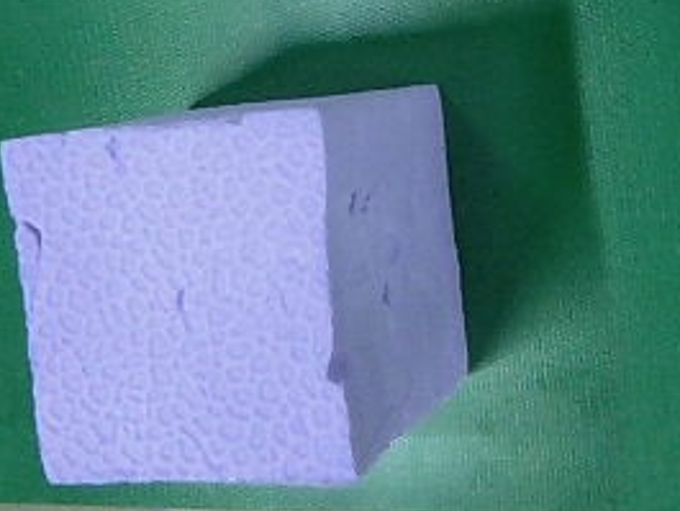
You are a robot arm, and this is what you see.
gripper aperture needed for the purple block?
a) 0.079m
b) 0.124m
a
